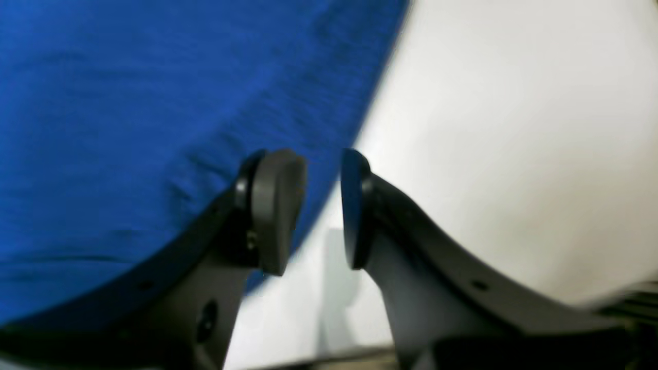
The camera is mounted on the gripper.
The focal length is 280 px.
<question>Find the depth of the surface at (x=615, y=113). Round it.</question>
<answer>0.17 metres</answer>
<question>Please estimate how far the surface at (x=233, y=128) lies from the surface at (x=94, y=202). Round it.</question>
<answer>0.14 metres</answer>
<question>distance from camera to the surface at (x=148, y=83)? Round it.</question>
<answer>0.24 metres</answer>
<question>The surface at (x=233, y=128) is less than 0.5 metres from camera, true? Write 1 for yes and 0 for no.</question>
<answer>1</answer>
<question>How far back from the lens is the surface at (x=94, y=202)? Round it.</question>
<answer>0.23 metres</answer>
